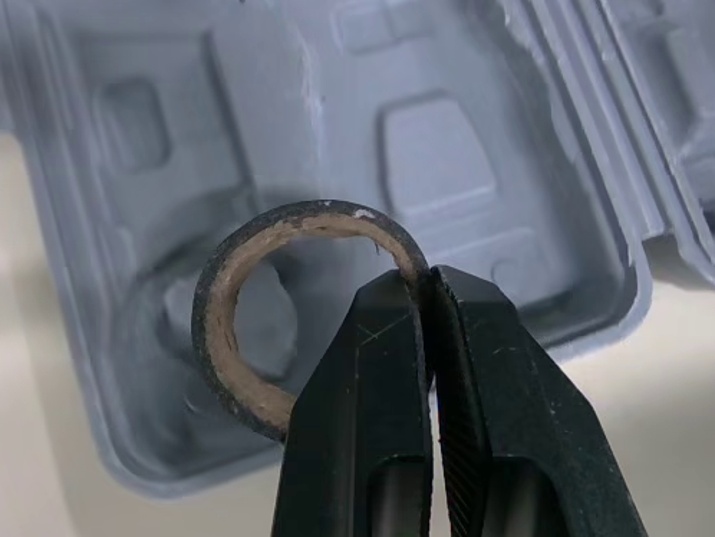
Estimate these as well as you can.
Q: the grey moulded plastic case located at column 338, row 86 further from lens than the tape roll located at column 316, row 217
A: yes
